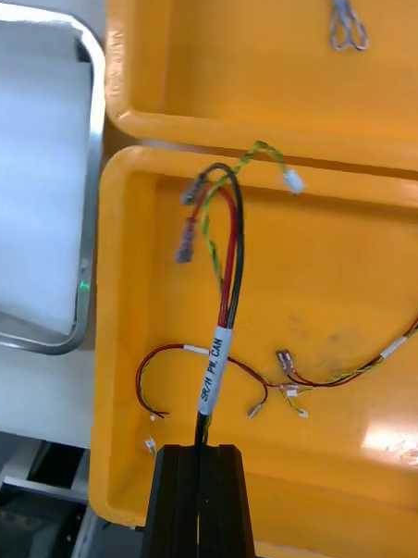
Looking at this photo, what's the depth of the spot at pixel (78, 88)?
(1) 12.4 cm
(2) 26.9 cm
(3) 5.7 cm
2
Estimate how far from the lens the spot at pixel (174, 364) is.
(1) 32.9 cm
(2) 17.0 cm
1
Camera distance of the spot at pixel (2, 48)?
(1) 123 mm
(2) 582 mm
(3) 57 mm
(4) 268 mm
4
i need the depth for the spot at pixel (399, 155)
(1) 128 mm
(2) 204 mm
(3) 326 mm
2
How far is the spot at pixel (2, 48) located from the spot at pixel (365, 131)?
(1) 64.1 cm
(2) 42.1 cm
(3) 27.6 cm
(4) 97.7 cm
3
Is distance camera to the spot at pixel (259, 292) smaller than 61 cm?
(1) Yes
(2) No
1
